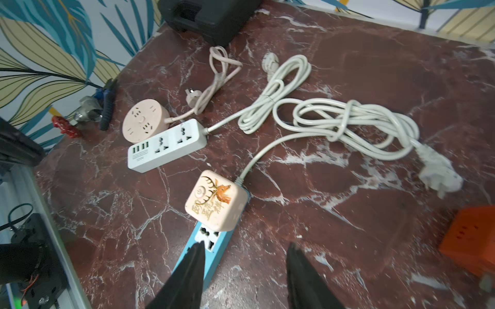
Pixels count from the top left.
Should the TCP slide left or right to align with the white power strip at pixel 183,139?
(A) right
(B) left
(B)
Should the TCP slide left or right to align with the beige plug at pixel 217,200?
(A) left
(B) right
(A)
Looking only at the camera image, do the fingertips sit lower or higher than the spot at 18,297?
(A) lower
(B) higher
(B)
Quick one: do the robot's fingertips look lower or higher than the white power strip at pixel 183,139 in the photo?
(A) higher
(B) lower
(B)
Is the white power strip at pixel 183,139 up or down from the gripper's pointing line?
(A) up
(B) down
(B)
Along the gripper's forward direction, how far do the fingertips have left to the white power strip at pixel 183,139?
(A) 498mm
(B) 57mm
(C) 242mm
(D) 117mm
(C)
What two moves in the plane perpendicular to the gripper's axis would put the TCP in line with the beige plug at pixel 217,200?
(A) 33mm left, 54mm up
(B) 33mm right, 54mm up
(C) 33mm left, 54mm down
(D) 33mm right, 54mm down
(C)
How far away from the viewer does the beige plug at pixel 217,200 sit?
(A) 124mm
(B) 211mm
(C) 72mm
(B)
